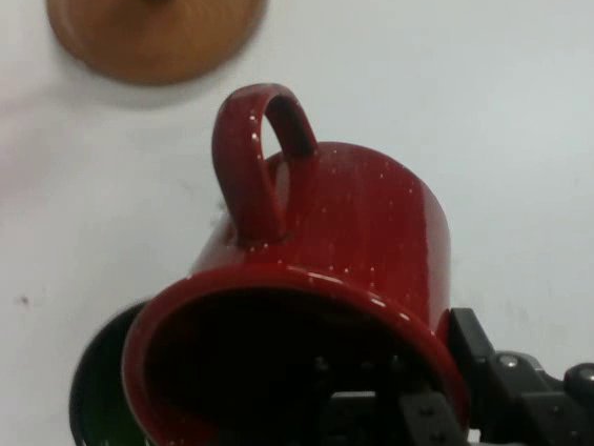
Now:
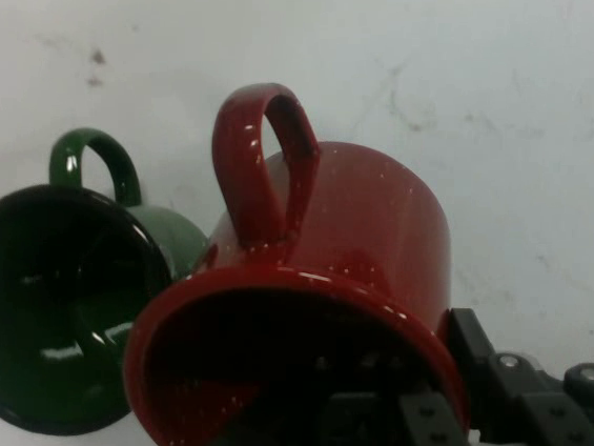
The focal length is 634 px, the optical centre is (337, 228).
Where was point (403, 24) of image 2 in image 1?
[466, 224]
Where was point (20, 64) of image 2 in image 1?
[159, 194]
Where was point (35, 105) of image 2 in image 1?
[162, 227]
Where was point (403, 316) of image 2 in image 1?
moved
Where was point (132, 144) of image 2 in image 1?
hidden
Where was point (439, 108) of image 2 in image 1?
[486, 293]
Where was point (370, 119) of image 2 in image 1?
hidden
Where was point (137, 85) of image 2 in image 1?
hidden
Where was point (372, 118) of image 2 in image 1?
hidden
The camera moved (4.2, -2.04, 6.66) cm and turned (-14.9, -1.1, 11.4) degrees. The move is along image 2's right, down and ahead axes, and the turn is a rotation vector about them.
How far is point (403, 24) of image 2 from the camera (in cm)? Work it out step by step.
Match in image 1: (466, 224)
Lens distortion: small
With the camera's turn undone = (466, 224) rotated by (14.9, 1.1, -11.4) degrees = (464, 27)
Shift in x = 464 - 403 = 61 px
Pixels from centre = 464 - 337 = 127 px
Depth = (focal length * move right - pixels from centre * move ahead) / shift = (634 * 4.2 - 127 * 6.66) / 61 = (2662.8 - 845.82) / 61 = 1816.98 / 61 = 29.8 cm
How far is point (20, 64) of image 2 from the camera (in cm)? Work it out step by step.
Match in image 1: (159, 194)
Lens distortion: small
With the camera's turn undone = (159, 194) rotated by (14.9, 1.1, -11.4) degrees = (145, 61)
Shift in x = 145 - 20 = 125 px
Pixels from centre = 145 - 337 = -192 px
Depth = (focal length * move right - pixels from centre * move ahead) / shift = (634 * 4.2 - (-192) * 6.66) / 125 = (2662.8 - (-1278.72)) / 125 = 3941.52 / 125 = 31.5 cm
